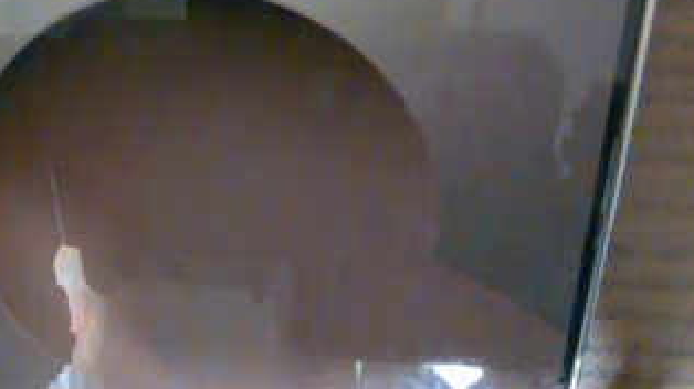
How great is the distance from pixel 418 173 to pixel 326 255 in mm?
14

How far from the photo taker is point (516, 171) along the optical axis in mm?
78

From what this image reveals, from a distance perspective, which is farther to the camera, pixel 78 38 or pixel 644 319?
pixel 644 319

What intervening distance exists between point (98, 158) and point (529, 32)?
0.045m

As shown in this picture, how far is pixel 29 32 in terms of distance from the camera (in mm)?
66

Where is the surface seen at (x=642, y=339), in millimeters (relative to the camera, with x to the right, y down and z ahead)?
(35, 18, 91)

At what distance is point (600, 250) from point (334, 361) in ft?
0.108

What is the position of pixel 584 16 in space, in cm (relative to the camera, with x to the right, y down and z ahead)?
(2.2, -1.7, 7.1)

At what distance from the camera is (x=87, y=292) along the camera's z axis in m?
0.079

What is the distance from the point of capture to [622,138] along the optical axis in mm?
77

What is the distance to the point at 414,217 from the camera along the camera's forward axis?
79 millimetres

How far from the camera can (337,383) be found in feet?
0.289

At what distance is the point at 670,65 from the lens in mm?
76

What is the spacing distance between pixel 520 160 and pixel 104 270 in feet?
0.153

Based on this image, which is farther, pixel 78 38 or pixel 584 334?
pixel 584 334

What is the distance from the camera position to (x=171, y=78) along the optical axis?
0.228 ft

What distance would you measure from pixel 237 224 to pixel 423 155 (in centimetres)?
2.1

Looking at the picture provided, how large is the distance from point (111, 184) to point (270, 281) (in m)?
0.021

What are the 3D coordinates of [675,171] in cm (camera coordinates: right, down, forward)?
(3.5, -0.2, 8.1)

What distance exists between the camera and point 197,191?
0.246 ft
